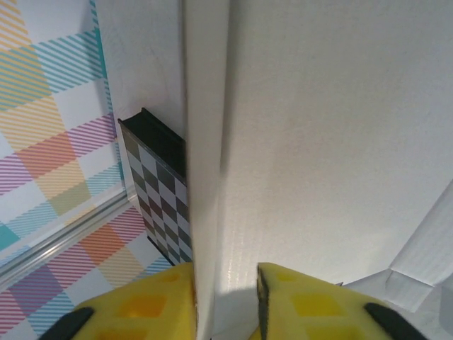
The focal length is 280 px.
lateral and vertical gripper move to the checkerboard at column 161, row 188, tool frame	Left 3.7 in, down 5.1 in
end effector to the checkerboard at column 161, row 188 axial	11.3 in
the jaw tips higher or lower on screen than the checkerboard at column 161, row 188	Lower
